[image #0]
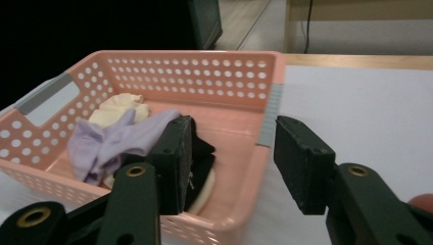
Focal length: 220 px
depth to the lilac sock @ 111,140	25 cm.
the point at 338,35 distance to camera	184 cm.
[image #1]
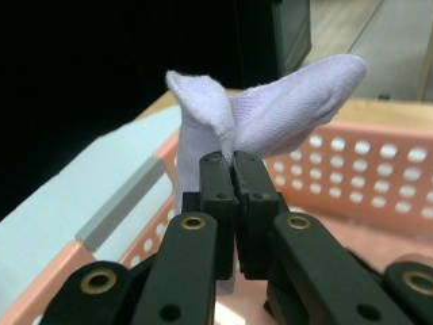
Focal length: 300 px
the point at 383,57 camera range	173 cm.
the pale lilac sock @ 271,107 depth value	12 cm.
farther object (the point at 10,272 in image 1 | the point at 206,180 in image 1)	The point at 10,272 in image 1.
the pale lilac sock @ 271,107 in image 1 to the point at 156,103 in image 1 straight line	43 cm.
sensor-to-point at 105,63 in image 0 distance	35 cm.
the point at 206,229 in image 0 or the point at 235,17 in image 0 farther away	The point at 235,17 in image 0.
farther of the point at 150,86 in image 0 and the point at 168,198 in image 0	The point at 150,86 in image 0.
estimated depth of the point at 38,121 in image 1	97 cm.
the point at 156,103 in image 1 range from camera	52 cm.
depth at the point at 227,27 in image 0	234 cm.
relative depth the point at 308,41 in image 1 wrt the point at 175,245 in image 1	186 cm.
